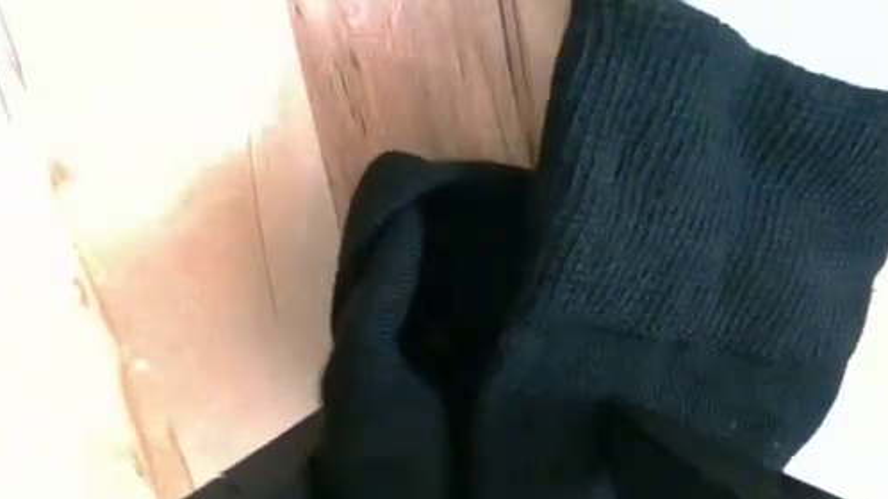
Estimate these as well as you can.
| the black knitted cloth seen at (633, 268) alignment move from the gripper's centerline | right: 23 mm; up: 31 mm |
